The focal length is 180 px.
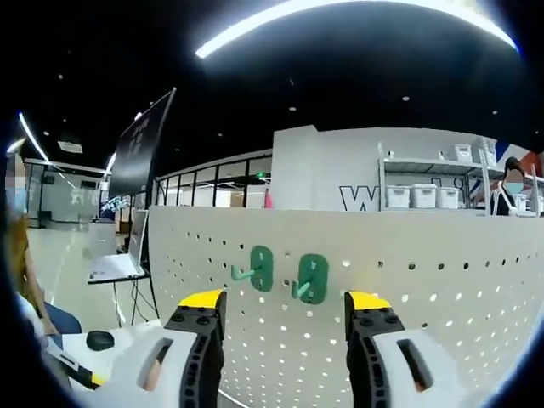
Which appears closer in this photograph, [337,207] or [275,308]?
[275,308]

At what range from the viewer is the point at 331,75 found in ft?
5.474

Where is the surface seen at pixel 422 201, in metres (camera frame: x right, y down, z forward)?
(1.482, -0.075, 1.487)

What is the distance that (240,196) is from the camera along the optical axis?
3.999 meters

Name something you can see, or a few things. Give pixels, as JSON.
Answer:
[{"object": "mouse", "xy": [99, 340]}, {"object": "pegboard", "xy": [442, 289]}]

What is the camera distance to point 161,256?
10.82 inches

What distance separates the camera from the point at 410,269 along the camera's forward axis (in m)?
0.102

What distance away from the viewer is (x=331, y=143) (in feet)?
8.747

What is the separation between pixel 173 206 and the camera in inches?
9.93

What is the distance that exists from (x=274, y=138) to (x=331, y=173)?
45.82 inches

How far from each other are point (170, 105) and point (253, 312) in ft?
2.038

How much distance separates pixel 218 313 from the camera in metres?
0.082

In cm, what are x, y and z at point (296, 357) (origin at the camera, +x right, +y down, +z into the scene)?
(1.4, 15.3, 13.8)

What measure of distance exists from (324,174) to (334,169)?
17.7 cm

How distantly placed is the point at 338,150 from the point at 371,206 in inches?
39.50

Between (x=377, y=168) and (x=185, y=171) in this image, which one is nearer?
(x=377, y=168)

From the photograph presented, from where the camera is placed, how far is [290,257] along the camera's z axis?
0.492 feet
